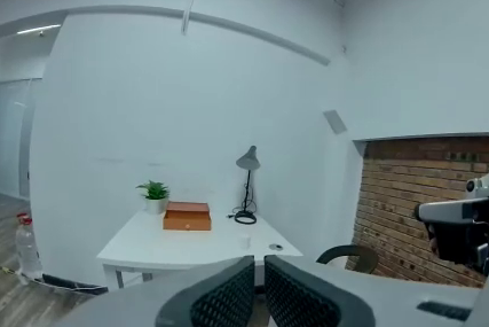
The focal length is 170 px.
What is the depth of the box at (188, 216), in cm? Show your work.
Physical size ≈ 26.3 cm
Edges: (164, 216), (210, 216)
Size in pixels = 210 - 164 = 46 px
Distance from the camera = focal length · physical size / size in pixels = 170 · 26.3 / 46 = 97.2 cm
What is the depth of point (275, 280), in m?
0.091
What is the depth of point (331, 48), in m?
1.376
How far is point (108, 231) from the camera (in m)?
0.927
